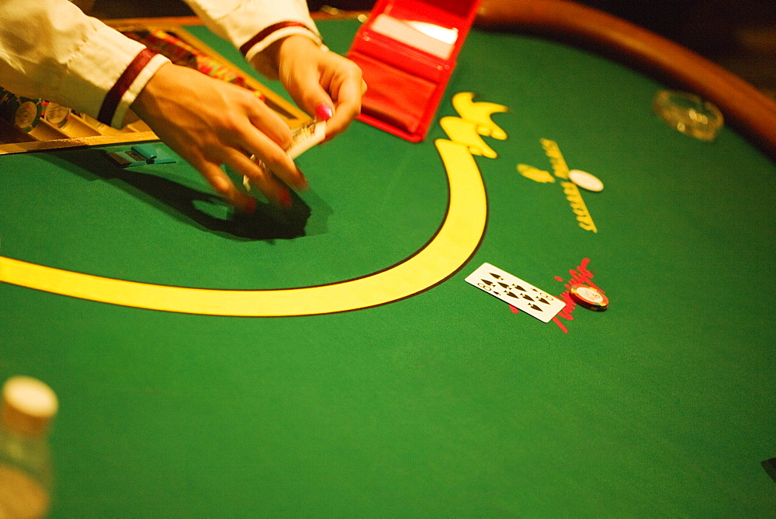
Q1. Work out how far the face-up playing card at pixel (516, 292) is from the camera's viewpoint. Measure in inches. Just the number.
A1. 28.5

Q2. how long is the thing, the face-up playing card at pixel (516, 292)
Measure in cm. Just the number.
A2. 8.0

